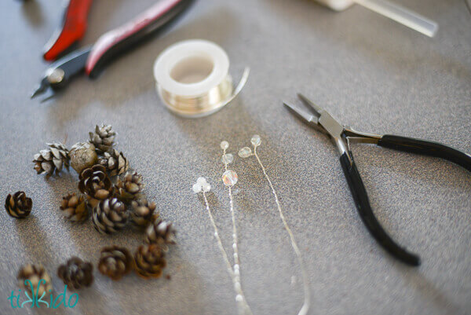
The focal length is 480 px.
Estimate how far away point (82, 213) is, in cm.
23.0
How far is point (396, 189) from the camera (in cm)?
22.9
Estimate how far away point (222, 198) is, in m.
0.235
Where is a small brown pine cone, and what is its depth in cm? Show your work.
Position in the image: (95, 184)
Opposite edges: (91, 167), (99, 200)
Size in the image = √((99 − 91)² + (200 − 167)²) = 34 px
True size ≈ 1.6 cm
Depth = focal length × true size / size in the image = 480 × 1.6 / 34 = 22.6 cm
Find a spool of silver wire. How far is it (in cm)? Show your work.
Position in the image: (195, 78)
Opposite edges: (154, 67), (240, 89)
Size in the image = √((240 − 154)² + (89 − 67)²) = 89 px
True size ≈ 5.0 cm
Depth = focal length × true size / size in the image = 480 × 5.0 / 89 = 27.0 cm
